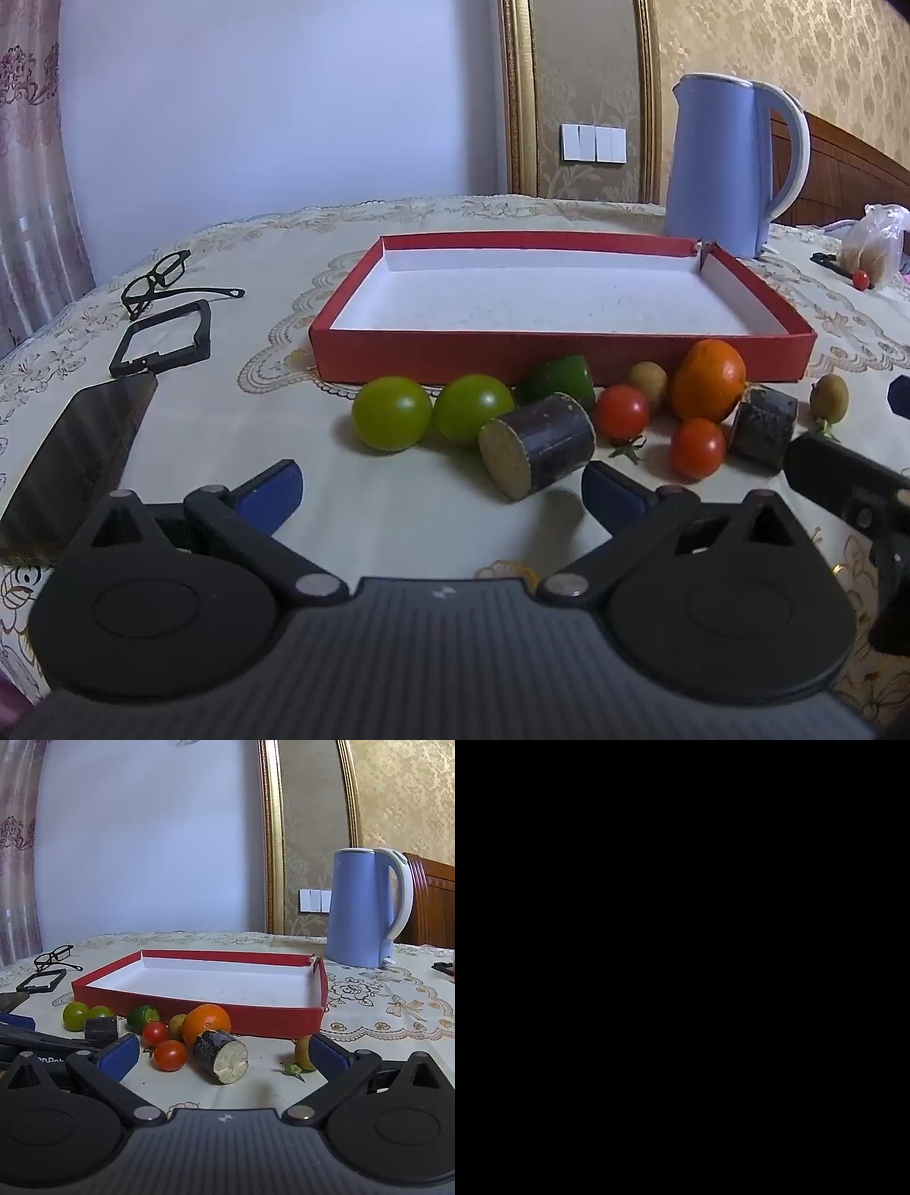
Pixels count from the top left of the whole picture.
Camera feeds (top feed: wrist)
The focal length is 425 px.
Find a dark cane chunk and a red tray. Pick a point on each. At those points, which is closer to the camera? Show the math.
Dark cane chunk: pixel (539, 448), depth ≈ 14.5 cm
Red tray: pixel (561, 353), depth ≈ 20.6 cm
Comparison: 14.5 < 20.6
Closer to the camera: dark cane chunk
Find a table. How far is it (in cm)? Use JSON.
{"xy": [398, 512], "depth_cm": 15.7}
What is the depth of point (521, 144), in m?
0.854
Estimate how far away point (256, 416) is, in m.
0.214
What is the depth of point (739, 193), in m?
0.386
